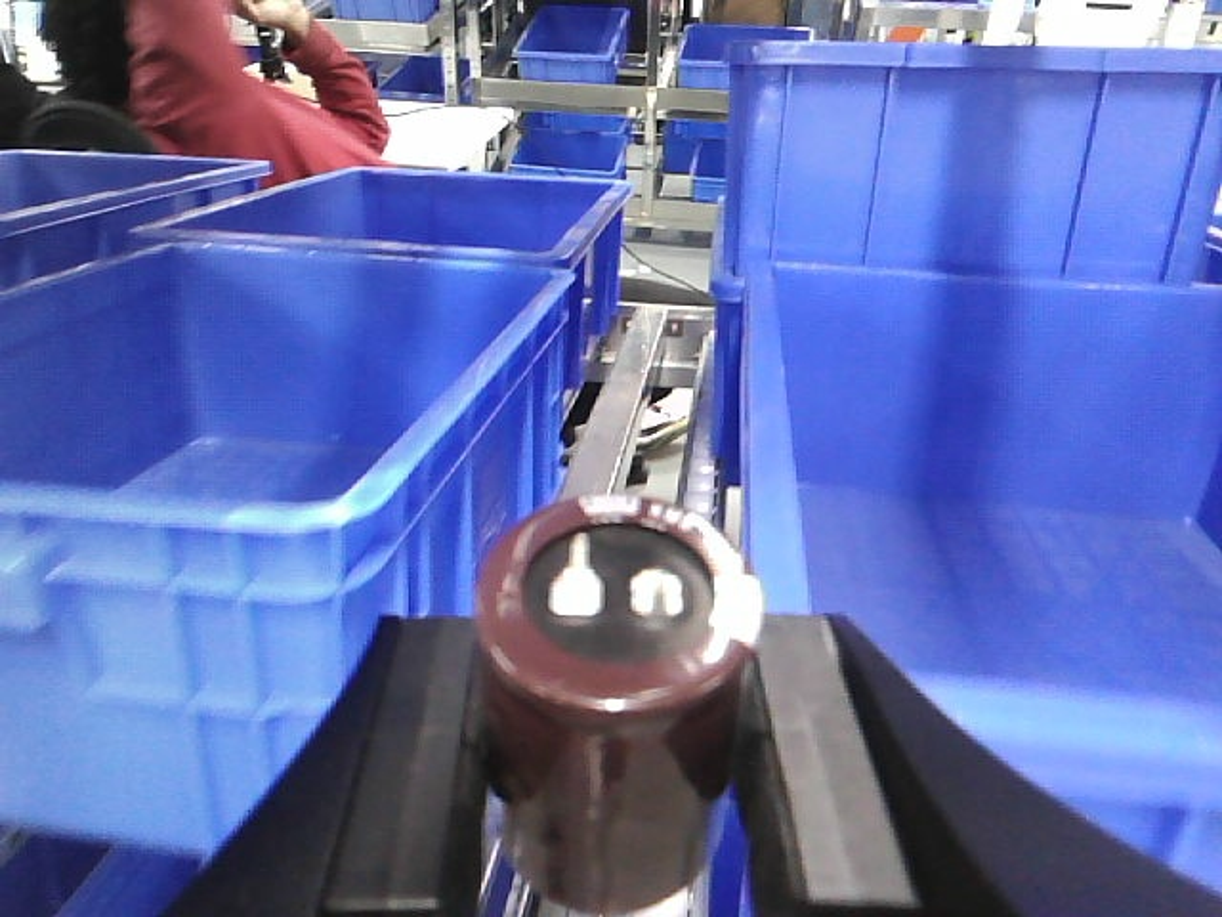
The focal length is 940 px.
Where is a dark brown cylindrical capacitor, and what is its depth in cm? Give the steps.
Location: (621, 612)
Endpoints: (485, 703), (737, 703)
Span in pixels = 737 - 485 = 252 px
True span ≈ 2.5 cm
Distance from the camera = focal length · true span / span in pixels = 940 · 2.5 / 252 = 9.3 cm
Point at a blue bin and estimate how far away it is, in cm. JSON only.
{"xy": [270, 449], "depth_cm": 72.7}
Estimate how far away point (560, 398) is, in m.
0.682
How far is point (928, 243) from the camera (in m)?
0.647
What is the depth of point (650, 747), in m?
0.092
